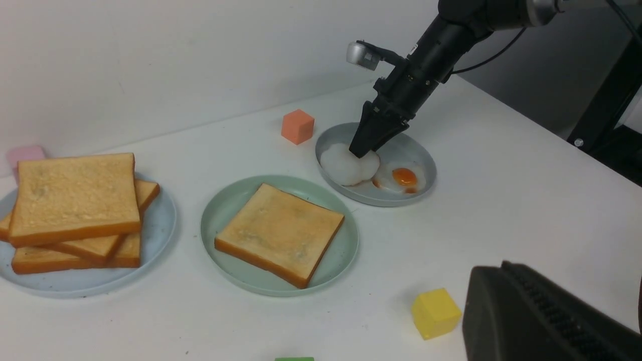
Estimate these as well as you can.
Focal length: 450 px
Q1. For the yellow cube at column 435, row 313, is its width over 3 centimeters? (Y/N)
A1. Y

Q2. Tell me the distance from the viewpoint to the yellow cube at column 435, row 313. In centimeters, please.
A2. Roughly 47.3 centimeters from the viewpoint.

